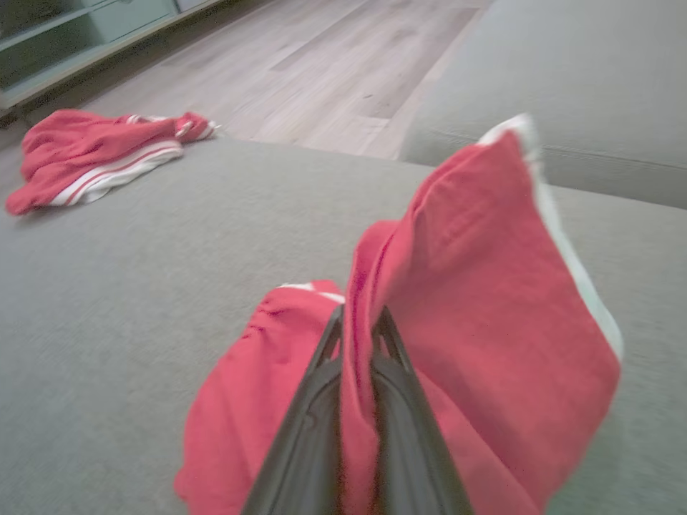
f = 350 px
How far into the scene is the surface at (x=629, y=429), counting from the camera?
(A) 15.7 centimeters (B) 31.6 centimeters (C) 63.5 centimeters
A
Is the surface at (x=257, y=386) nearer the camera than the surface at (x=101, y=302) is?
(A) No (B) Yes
B
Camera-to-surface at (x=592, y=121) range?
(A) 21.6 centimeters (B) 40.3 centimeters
B
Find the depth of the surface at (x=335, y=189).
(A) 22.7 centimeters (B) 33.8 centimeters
B
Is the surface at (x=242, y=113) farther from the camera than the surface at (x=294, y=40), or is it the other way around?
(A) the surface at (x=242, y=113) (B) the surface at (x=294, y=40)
B
